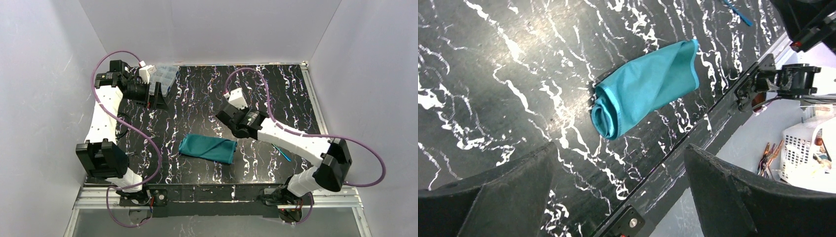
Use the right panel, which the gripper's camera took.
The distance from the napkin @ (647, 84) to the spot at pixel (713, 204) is 12.6 inches.
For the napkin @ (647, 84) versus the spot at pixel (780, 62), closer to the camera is the napkin @ (647, 84).
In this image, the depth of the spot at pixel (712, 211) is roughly 4.1 inches.
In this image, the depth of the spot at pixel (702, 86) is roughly 20.2 inches.
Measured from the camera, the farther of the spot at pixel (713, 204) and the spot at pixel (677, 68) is the spot at pixel (677, 68).
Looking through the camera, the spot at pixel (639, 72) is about 15.6 inches away.
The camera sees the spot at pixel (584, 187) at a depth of 15.6 inches.
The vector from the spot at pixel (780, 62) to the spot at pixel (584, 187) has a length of 28.1 inches.
